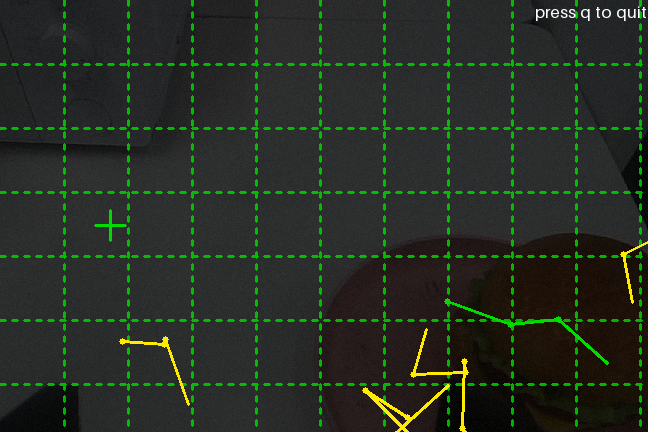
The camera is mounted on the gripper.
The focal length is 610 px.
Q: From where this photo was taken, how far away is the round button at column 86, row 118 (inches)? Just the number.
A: 19.5
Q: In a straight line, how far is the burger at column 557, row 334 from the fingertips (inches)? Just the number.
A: 9.6
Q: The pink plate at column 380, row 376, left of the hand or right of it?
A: right
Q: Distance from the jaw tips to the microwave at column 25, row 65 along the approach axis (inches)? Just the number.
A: 15.2
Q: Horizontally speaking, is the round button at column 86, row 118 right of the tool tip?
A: No
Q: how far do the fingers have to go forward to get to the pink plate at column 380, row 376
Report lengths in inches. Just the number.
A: 9.6
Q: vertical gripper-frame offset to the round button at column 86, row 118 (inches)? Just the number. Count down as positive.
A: -0.4
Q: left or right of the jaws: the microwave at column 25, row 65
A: left
